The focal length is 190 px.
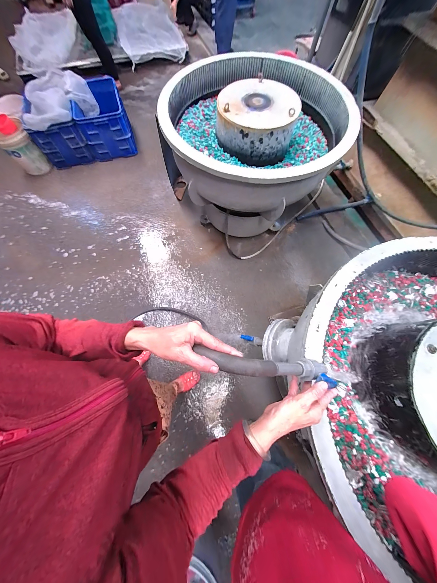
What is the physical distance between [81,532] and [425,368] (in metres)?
0.71

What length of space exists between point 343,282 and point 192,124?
1281mm

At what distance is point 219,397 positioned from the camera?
4.018 feet

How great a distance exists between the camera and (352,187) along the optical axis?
190.0 centimetres

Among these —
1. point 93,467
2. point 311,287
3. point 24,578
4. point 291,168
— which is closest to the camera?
point 24,578

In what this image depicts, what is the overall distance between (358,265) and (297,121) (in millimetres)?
1261

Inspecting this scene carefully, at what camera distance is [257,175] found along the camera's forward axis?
0.85 metres

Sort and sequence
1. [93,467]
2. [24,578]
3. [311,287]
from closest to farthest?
1. [24,578]
2. [93,467]
3. [311,287]

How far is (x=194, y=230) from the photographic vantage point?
5.407ft

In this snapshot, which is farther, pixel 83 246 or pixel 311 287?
pixel 83 246

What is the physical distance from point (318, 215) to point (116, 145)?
6.646 feet

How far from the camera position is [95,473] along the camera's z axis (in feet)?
0.59

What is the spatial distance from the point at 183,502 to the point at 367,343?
0.71 meters

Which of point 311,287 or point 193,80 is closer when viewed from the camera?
point 311,287

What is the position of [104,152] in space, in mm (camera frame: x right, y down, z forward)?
(-1114, -1356, 1830)

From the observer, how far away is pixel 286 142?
3.587 ft

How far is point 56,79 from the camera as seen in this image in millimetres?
1679

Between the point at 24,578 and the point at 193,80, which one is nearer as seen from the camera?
the point at 24,578

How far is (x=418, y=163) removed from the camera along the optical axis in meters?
1.42

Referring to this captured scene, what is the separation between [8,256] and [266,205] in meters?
2.12

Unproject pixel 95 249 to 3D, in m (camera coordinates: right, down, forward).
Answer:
(-1.030, -0.351, 1.579)

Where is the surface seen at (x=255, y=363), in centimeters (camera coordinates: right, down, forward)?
(5.4, 10.6, 27.7)

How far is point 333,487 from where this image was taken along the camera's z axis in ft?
1.33
